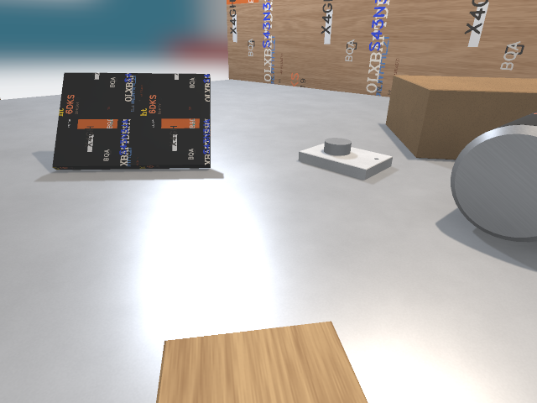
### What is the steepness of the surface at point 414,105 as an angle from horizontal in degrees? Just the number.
90

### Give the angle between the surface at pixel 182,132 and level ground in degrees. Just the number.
50

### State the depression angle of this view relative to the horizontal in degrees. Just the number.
25

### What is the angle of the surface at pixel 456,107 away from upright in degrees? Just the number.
0

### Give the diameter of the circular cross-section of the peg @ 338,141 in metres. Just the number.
0.025

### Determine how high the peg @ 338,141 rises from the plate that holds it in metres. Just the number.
0.010

